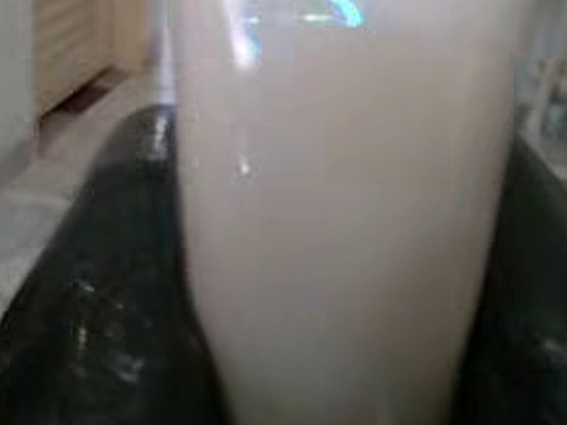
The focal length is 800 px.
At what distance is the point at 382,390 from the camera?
6.1 cm

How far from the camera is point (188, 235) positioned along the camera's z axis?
5.8 cm

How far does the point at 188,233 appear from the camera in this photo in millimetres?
58

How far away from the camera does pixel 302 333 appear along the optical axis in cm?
5.7

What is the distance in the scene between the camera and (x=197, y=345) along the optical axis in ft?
0.19

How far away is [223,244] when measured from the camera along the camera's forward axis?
5.5cm

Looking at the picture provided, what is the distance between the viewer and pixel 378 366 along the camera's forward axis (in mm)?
59

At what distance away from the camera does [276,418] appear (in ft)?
0.20
